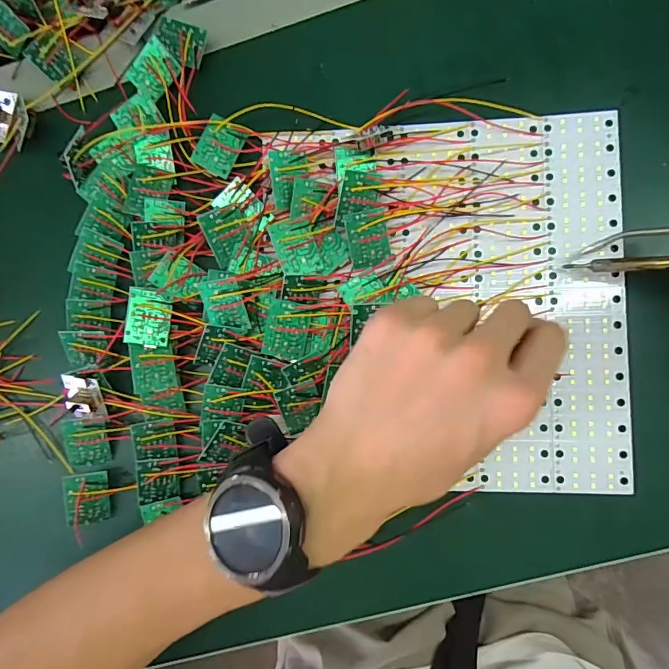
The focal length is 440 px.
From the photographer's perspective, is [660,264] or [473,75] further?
[473,75]

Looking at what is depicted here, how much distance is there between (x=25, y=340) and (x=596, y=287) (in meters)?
0.387

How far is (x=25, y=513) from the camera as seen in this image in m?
0.319

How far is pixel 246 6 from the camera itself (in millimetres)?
306

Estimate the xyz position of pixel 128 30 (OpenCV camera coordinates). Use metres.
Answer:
(-0.145, -0.213, 0.311)

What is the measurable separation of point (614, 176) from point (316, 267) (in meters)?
0.196

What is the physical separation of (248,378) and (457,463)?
0.474ft

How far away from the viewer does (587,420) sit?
27.5cm

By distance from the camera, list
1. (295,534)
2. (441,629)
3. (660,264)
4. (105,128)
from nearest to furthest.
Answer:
(295,534) < (660,264) < (105,128) < (441,629)

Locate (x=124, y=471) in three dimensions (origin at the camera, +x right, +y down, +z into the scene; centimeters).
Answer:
(-14.6, 9.5, 30.9)

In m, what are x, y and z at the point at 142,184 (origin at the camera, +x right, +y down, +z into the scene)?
(-0.129, -0.101, 0.297)

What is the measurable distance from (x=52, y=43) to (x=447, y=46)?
0.273 metres

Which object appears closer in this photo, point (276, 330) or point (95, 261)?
point (276, 330)

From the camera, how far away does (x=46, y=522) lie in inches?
12.79

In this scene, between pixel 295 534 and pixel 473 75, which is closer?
pixel 295 534

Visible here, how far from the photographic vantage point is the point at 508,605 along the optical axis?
415 millimetres

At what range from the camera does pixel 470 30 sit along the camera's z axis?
0.972 ft

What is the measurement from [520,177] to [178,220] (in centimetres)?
22.7

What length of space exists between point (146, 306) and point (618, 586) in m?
1.135

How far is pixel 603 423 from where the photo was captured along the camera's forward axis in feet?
0.897

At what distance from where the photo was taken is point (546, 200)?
0.930 ft

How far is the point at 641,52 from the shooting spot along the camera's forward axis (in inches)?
11.22

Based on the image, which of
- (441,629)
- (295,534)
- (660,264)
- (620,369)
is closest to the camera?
(295,534)
